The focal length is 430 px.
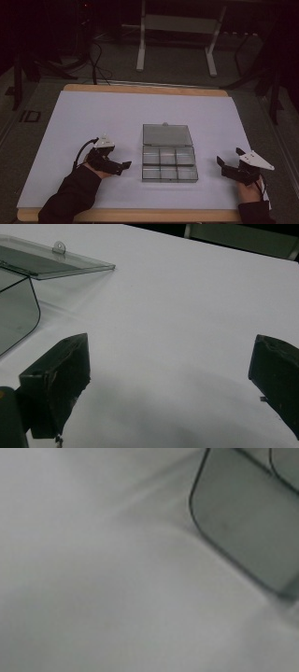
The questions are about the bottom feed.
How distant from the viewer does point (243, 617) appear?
0.158m

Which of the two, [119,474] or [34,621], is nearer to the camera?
[34,621]

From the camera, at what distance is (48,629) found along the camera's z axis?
0.138 meters

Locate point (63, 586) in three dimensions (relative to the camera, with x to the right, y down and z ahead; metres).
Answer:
(-0.030, 0.009, 0.149)

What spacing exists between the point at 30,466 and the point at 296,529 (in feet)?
0.384

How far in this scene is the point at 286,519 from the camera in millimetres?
191

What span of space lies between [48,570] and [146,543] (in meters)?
0.040

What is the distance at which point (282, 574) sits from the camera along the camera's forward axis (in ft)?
0.563

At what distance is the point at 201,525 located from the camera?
0.178 metres

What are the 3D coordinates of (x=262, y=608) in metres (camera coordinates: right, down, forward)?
(0.043, 0.018, 0.162)

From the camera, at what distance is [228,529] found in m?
0.180

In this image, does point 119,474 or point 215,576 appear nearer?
point 215,576

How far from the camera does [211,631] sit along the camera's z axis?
0.151 meters

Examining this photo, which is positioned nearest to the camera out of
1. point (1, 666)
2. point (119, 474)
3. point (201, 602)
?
point (1, 666)

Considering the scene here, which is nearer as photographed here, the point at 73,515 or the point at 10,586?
the point at 10,586

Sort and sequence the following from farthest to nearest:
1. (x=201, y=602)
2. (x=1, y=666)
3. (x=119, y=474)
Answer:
(x=119, y=474) > (x=201, y=602) > (x=1, y=666)

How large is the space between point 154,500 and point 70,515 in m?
0.037

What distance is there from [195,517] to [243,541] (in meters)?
0.022

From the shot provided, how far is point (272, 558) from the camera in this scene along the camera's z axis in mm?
176

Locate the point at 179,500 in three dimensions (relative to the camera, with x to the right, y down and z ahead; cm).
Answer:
(1.3, -2.6, 18.7)

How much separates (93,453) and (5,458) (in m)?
0.038

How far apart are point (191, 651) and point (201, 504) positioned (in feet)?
0.221

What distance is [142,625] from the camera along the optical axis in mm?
146
